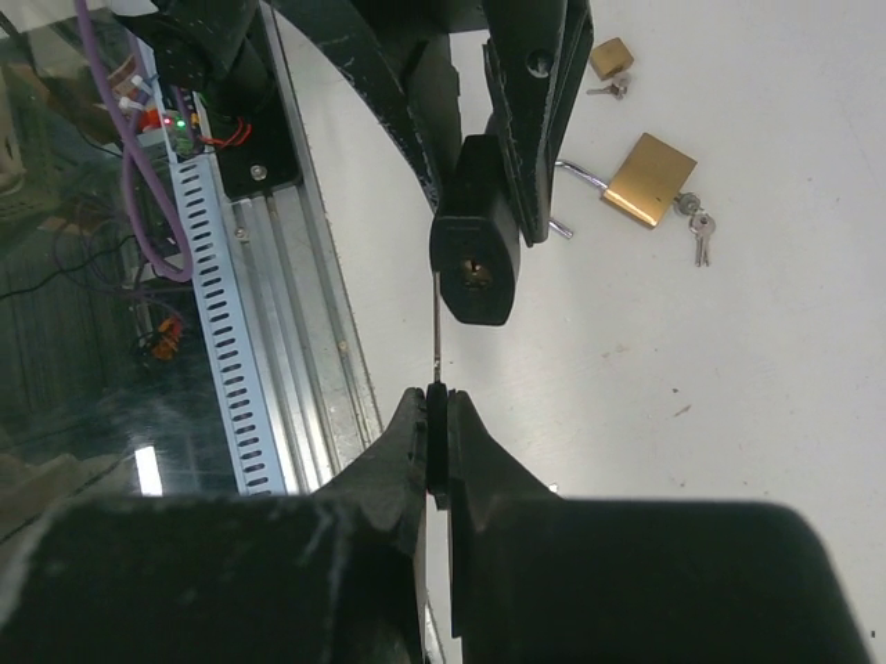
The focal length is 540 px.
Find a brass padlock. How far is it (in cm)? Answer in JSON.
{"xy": [611, 58], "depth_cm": 45.6}
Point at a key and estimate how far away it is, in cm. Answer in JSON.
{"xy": [702, 224], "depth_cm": 44.0}
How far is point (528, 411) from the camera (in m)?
0.432
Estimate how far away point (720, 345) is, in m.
0.429
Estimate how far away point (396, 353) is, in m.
0.445
